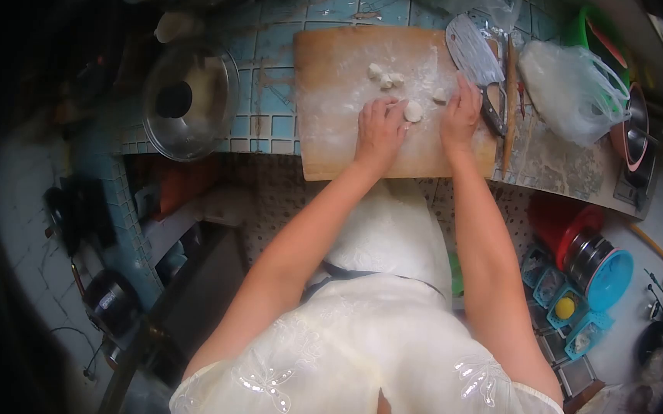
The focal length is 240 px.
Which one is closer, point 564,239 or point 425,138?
point 425,138

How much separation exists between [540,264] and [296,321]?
191.6cm

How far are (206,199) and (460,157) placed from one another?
1.17 m

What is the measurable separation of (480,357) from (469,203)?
0.23m

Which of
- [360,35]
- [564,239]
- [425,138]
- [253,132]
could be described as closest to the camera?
[360,35]

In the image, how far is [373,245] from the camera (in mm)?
417

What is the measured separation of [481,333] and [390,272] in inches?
7.14

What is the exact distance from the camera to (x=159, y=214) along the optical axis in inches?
32.35

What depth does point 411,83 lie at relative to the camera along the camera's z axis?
0.37m

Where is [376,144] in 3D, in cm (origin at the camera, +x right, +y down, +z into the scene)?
(6.8, -9.7, 35.0)

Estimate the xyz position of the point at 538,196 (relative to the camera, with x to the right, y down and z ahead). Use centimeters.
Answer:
(131.9, -7.1, 109.0)

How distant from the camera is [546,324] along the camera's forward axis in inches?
35.39

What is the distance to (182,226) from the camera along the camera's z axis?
100.6cm

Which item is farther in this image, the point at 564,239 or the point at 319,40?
the point at 564,239

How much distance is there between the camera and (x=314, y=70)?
0.38m

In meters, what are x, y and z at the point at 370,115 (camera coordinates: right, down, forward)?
(0.059, -0.147, 0.356)

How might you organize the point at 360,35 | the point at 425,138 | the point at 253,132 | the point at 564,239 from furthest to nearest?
the point at 564,239, the point at 253,132, the point at 425,138, the point at 360,35

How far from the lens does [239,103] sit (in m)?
0.44

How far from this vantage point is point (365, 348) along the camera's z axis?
0.18 meters

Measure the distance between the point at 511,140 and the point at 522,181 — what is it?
0.12 m

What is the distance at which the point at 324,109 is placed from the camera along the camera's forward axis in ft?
1.33

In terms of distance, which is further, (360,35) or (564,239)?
(564,239)

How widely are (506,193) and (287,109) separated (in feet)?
4.65
